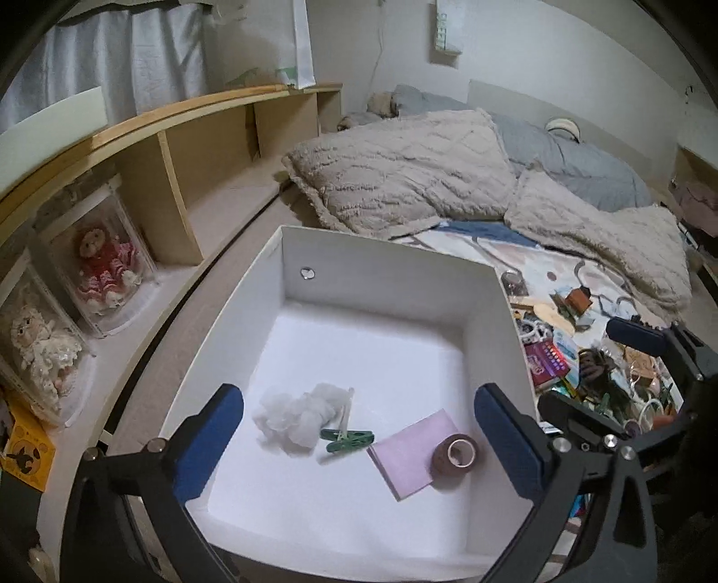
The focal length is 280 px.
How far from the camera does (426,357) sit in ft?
1.120

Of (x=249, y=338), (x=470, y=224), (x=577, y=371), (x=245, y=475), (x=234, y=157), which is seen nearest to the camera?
(x=245, y=475)

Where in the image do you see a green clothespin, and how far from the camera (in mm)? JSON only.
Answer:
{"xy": [348, 440], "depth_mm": 243}

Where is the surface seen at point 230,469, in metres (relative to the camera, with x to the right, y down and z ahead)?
(-0.123, 0.158, 0.217)

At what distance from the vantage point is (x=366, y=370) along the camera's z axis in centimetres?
31.9

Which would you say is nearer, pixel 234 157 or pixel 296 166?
pixel 296 166

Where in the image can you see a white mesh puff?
(287, 415)

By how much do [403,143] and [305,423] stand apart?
2.176 feet

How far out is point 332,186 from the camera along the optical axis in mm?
516

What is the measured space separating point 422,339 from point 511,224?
0.444 m

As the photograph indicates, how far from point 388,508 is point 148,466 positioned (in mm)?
232

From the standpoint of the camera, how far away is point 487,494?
19.2 centimetres

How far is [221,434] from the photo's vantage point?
0.086 metres

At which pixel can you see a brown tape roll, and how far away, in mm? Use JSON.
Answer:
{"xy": [454, 454], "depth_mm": 238}

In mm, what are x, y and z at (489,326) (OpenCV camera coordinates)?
(153, 21, 292)

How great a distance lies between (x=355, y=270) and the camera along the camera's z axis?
33.7cm

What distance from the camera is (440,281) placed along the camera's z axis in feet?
1.076

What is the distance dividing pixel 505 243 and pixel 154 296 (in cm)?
68.8

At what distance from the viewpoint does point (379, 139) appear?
600mm

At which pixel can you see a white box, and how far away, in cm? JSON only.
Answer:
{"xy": [391, 249], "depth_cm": 30.9}

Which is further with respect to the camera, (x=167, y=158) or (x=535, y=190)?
(x=535, y=190)
